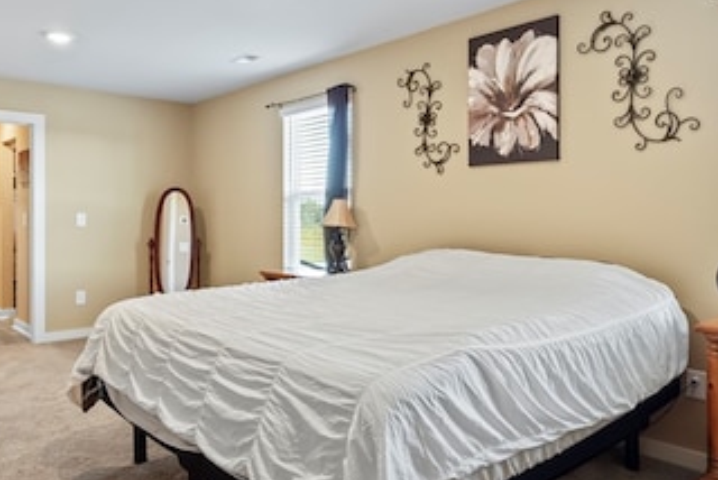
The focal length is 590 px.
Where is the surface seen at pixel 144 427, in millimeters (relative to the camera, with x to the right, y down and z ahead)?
(-834, 725, 2335)

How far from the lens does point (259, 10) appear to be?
3418mm

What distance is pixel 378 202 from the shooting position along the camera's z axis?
416cm

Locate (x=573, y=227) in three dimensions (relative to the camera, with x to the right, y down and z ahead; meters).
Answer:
(1.13, -0.07, 3.09)

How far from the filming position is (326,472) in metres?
1.47

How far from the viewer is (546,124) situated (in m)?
3.15

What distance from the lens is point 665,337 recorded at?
242 cm

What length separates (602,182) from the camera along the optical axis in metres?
2.98

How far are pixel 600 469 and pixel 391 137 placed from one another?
2.36 meters

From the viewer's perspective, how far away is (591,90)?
2997 mm

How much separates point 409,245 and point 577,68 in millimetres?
1530

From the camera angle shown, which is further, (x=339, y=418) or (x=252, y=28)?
(x=252, y=28)

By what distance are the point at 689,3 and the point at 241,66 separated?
10.4 feet

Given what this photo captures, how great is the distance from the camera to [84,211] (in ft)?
18.2

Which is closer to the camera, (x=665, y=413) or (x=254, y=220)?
(x=665, y=413)

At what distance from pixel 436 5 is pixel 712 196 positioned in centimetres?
178

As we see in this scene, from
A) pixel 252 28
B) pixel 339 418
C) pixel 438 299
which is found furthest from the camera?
pixel 252 28

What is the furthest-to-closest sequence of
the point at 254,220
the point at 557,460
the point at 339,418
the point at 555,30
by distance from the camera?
the point at 254,220 → the point at 555,30 → the point at 557,460 → the point at 339,418

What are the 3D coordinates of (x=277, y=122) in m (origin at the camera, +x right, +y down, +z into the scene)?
(-0.71, -1.03, 5.10)

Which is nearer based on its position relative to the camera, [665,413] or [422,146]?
[665,413]

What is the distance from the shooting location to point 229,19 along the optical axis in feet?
11.7

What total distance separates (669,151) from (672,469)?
4.77 ft

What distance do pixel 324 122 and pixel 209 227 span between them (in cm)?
197
